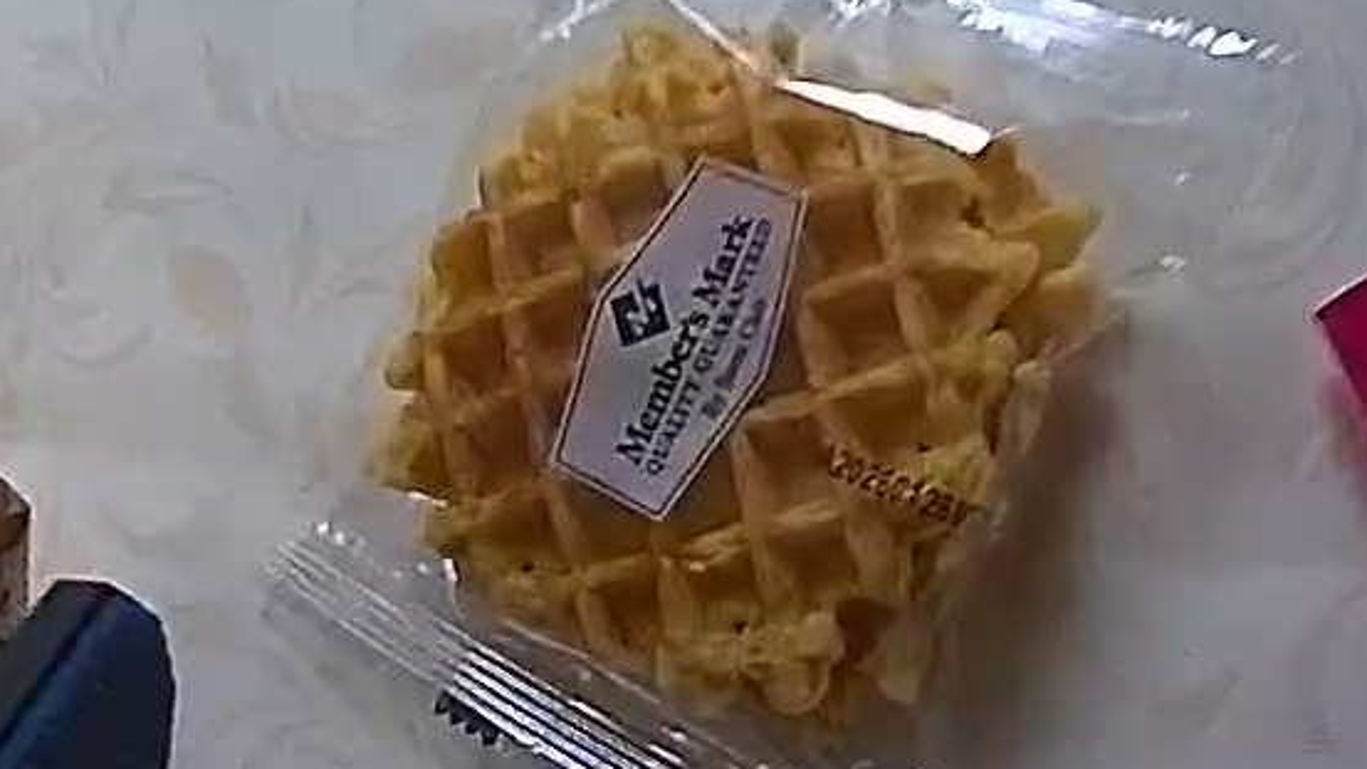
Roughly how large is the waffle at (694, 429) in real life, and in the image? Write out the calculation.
Physical size ≈ 7.5 cm
Edges: (590, 652), (853, 92)
Apparent size = √((853 − 590)² + (652 − 92)²) = 619 px
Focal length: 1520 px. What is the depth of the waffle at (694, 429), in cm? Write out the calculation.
Depth = focal length × physical size ÷ apparent size = 1520 × 7.5 ÷ 619 = 18.4 cm
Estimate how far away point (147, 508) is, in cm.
21.9
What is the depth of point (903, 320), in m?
0.173
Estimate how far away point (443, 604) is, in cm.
20.1
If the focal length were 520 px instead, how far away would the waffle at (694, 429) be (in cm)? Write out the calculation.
Depth = focal length × physical size ÷ apparent size = 520 × 7.5 ÷ 619 = 6.3 cm
